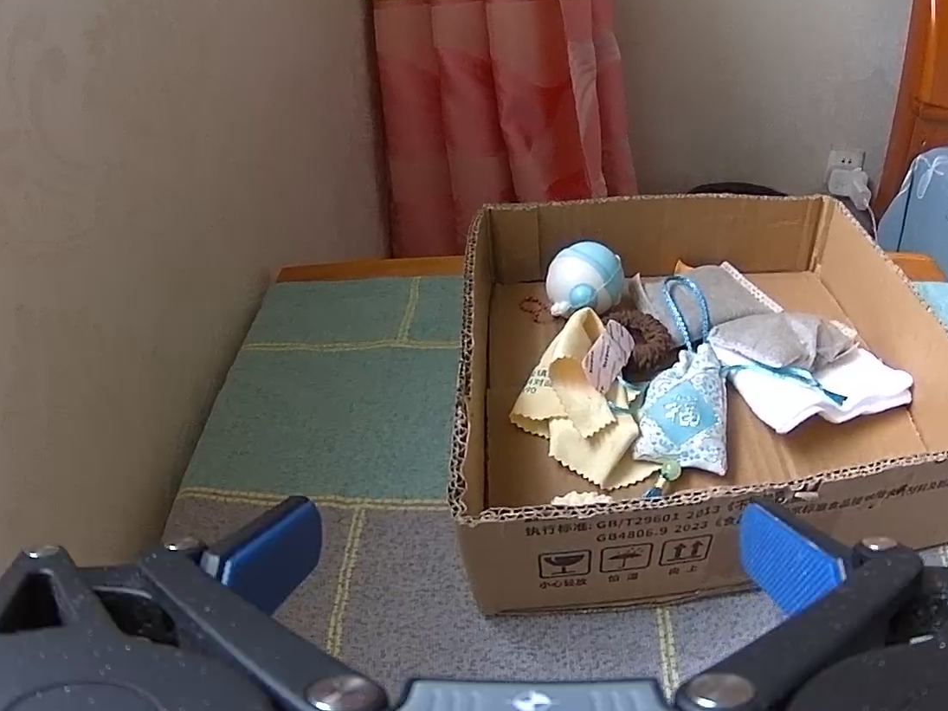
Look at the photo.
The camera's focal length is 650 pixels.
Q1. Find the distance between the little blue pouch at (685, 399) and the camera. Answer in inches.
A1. Roughly 12.2 inches.

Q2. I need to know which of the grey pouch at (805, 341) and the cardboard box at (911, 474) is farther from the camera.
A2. The grey pouch is farther.

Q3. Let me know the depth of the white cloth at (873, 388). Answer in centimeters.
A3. Its depth is about 31.4 centimeters.

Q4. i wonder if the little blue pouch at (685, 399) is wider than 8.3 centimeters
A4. No

